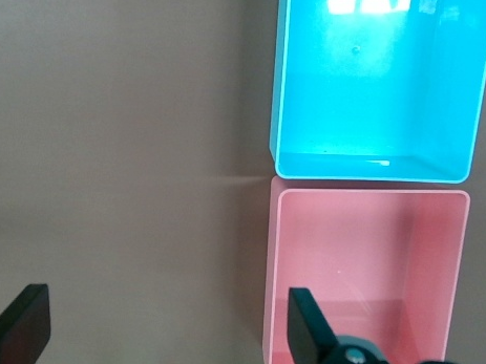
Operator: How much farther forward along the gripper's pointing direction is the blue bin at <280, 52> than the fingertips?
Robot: Close to 35 centimeters.
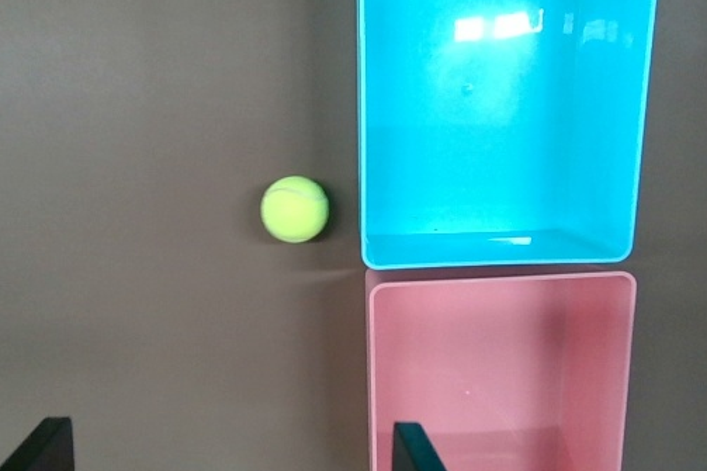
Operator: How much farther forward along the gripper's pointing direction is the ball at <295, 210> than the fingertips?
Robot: Close to 37 centimeters.
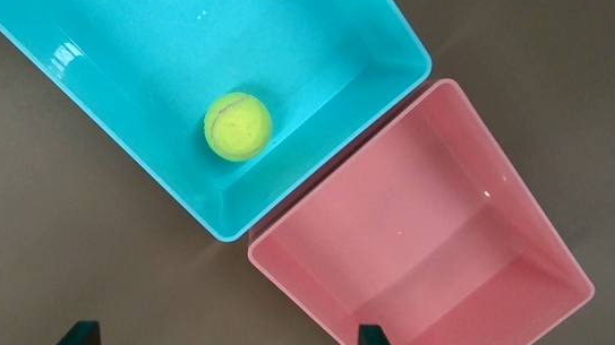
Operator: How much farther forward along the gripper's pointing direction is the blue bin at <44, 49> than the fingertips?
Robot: Close to 20 centimeters.
